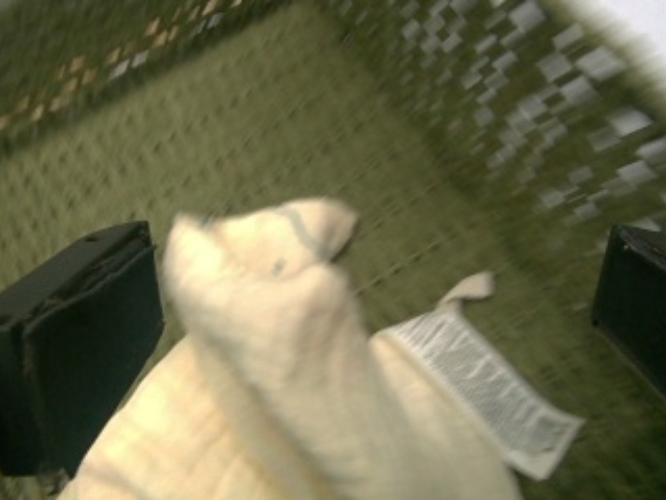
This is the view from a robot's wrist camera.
[request] Estimate how far from the lens the surface at (496, 271) is. Answer in mm.
[reply] 202 millimetres
[request] Estimate how far from the lens the surface at (483, 188) is. Answer in mm.
[reply] 199 millimetres
[request] Estimate how far from the lens the white care label at (490, 392) is. Answer in mm.
[reply] 184 millimetres
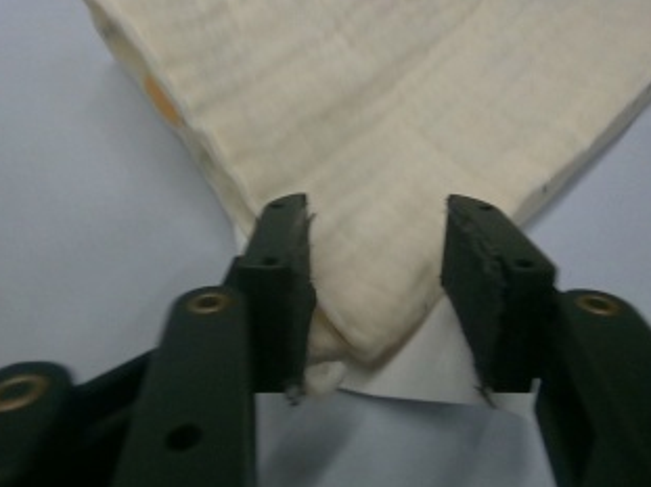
[request] Estimate how far from the lens the white tag at (428, 375) is. Answer in mm.
[reply] 104 millimetres
[request] Estimate how far from the lens the cloth at (407, 97) is. Answer in mm.
[reply] 156 millimetres
[request] Estimate how far from the lens the surface at (578, 404) is. Answer in mm.
[reply] 62 millimetres
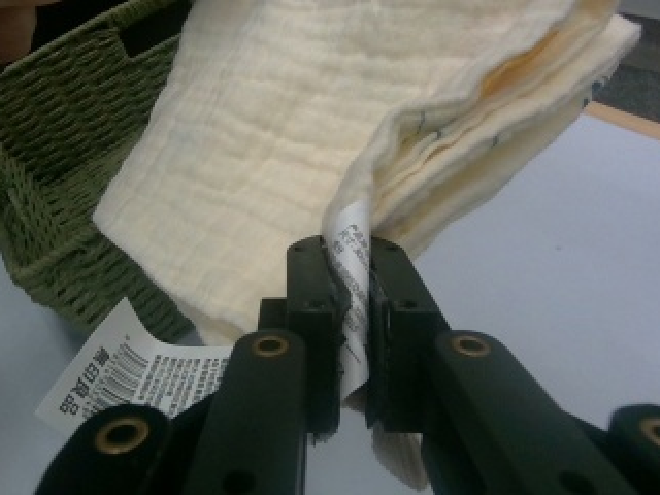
[request] Estimate how far from the lens the surface at (617, 359) is. Answer in mm.
[reply] 256 millimetres
[request] Estimate how far from the lens the surface at (510, 207) is. Answer in mm.
[reply] 333 millimetres
[request] Estimate how far from the lens the surface at (361, 322) is. Answer in mm.
[reply] 88 millimetres
